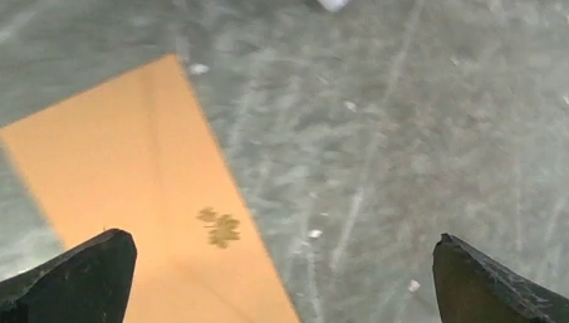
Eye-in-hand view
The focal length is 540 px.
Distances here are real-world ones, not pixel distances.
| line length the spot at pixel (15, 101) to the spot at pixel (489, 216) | 37.0 cm. |
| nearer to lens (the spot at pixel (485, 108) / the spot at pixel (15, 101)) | The spot at pixel (15, 101). |
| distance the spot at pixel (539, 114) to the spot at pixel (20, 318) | 46.6 cm. |
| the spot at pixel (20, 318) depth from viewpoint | 9.0 cm. |
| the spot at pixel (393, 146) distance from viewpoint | 40.8 cm. |
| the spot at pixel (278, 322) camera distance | 38.9 cm. |
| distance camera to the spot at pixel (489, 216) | 46.1 cm. |
